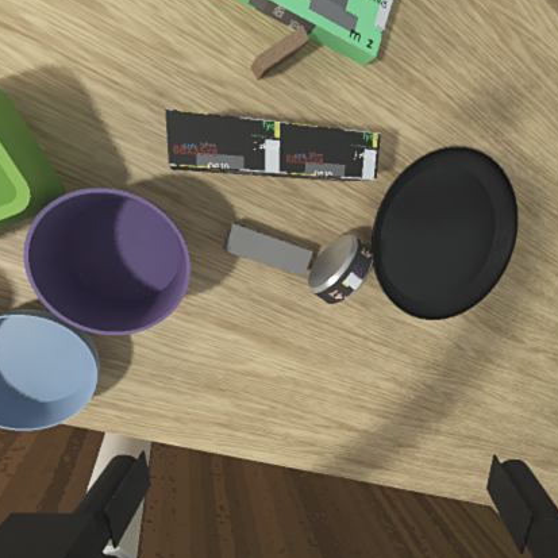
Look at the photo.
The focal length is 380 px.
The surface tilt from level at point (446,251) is 0 degrees.
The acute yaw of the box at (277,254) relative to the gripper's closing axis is 21 degrees.
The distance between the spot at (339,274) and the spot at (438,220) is 20.2 centimeters.
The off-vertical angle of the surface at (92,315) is 3 degrees.
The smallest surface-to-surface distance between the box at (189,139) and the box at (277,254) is 5.3 centimeters.
